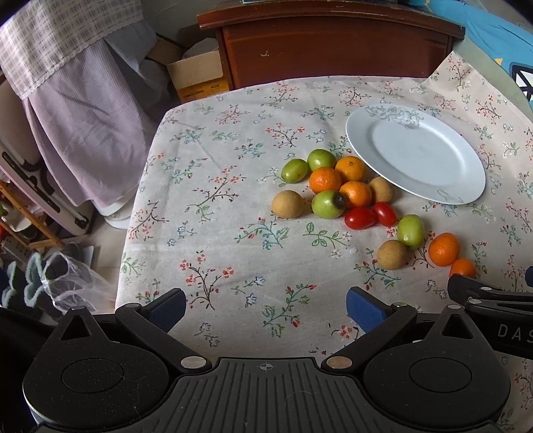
The distance between the camera and the white plate comes out to 280 millimeters.
Checking the cardboard box against the green fruit seen at <328, 203>, the farther from the camera turns out to be the cardboard box.
The green fruit seen at <328, 203> has a width of 32 millimeters.
The vector from the green fruit seen at <328, 203> to the cardboard box seen at <197, 77> has a length of 466 millimeters.
